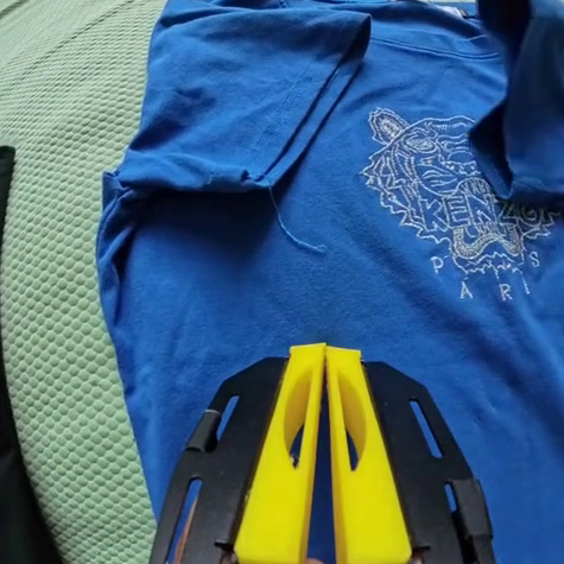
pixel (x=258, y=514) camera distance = 6.0 cm.
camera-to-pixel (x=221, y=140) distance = 18.5 cm.
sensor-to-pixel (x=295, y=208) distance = 17.8 cm.
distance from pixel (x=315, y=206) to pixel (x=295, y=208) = 1.1 cm.
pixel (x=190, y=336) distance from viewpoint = 16.3 cm.
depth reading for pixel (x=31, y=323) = 17.2 cm.
